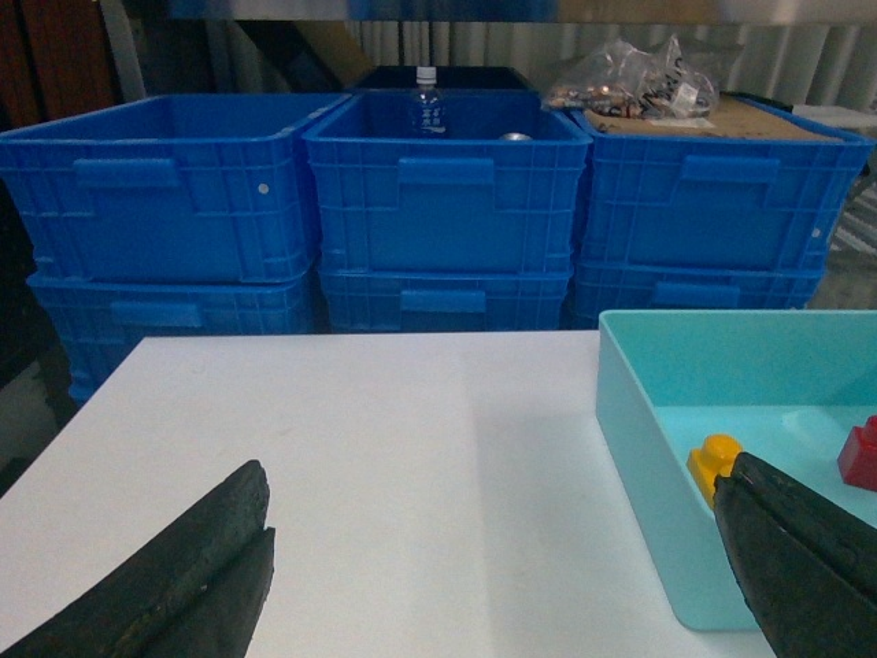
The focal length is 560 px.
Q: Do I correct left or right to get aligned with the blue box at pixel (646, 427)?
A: right
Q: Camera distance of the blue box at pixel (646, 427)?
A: Approximately 14.4 inches.
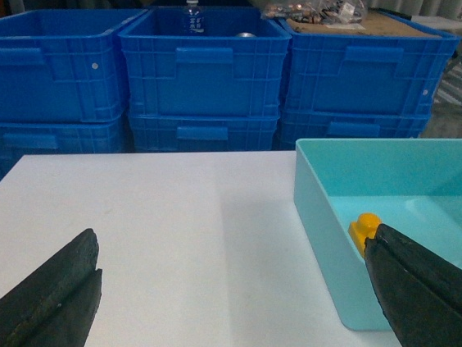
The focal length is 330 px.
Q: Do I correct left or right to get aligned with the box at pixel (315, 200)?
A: right
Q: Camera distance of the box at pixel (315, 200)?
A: Approximately 15.5 inches.
